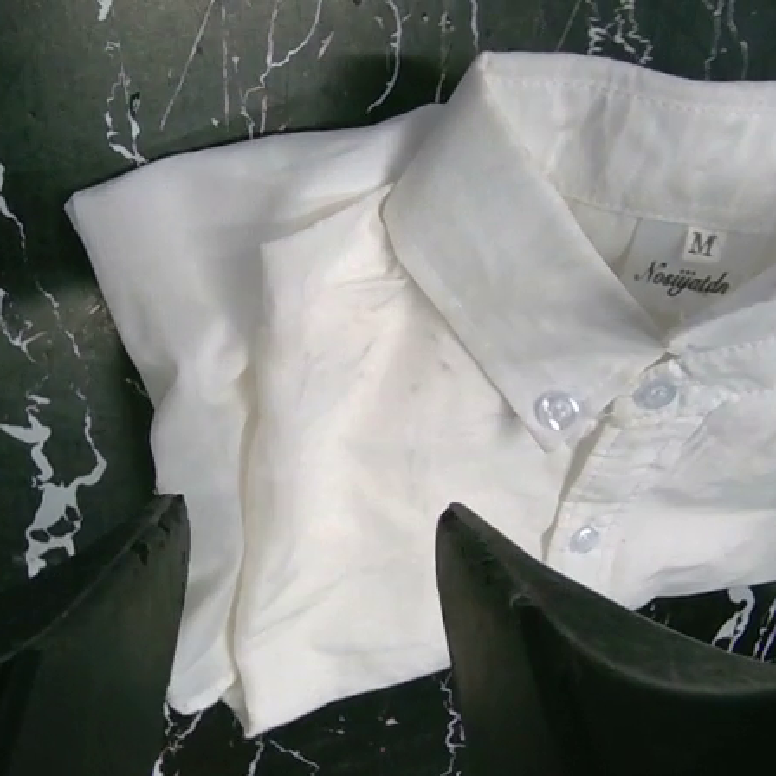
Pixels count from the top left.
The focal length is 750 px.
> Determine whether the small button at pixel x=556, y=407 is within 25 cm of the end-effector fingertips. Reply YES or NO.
YES.
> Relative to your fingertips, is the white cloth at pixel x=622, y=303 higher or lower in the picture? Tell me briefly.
The white cloth at pixel x=622, y=303 is higher in the picture.
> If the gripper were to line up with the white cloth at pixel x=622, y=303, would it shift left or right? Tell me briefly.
Looks like right.
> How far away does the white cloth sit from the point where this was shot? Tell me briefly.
Close to 20.3 cm.
